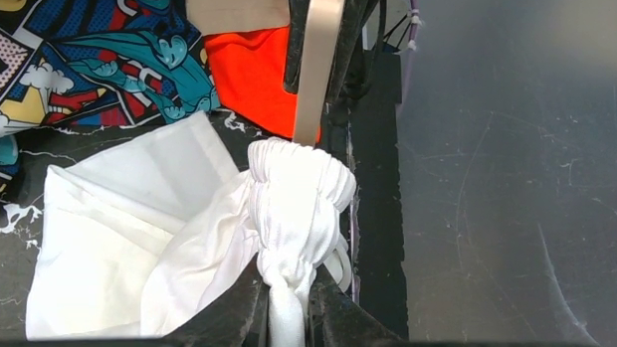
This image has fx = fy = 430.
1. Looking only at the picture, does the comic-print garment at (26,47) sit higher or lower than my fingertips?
higher
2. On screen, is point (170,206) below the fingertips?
no
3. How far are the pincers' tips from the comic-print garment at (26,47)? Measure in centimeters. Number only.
36.7
